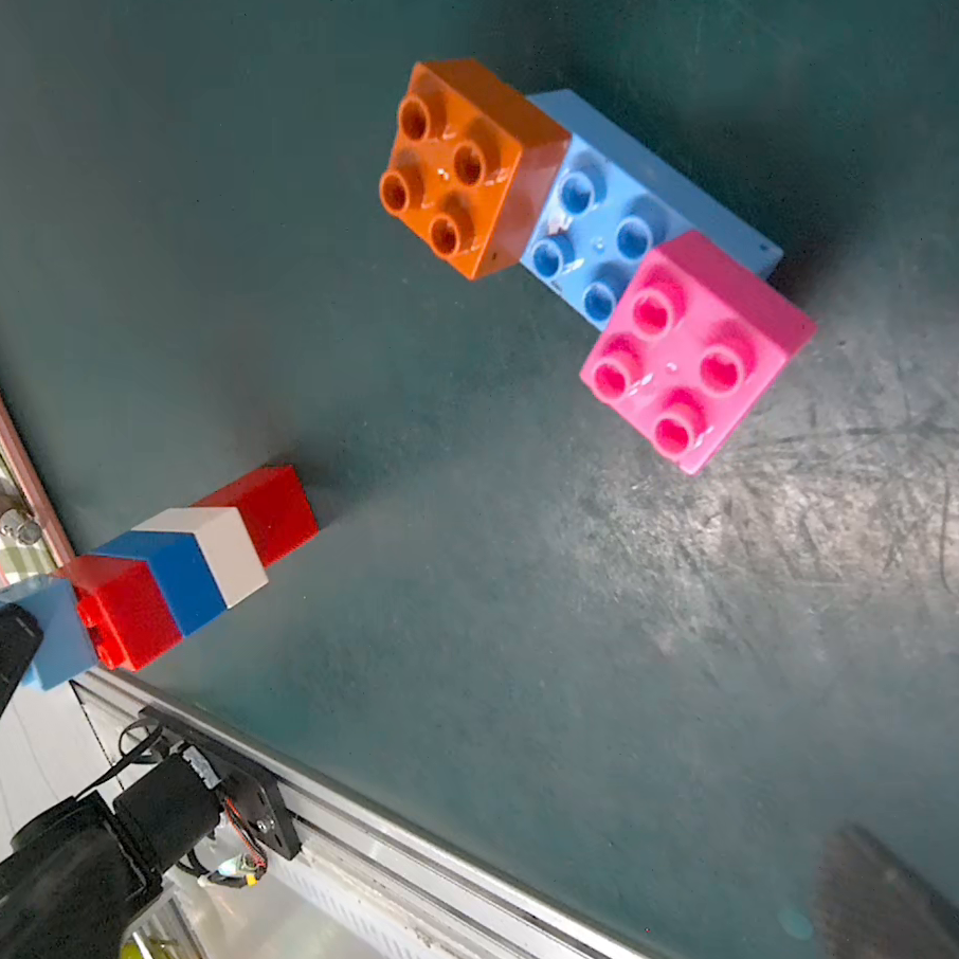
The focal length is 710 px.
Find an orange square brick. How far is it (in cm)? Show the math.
Location: (475, 161)
Edge pixels: (396, 134), (544, 204)
Span in the image = √((544 - 396)² + (204 - 134)²) = 164 px
Actual span ≈ 3.6 cm
Depth = focal length × actual span / span in the image = 710 × 3.6 / 164 = 15.6 cm
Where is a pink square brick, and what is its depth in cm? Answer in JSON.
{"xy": [702, 333], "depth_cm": 13.5}
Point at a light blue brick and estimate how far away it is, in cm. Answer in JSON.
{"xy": [623, 205], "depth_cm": 15.6}
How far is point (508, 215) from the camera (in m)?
0.159
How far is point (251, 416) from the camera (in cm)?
32.2
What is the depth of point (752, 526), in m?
0.186
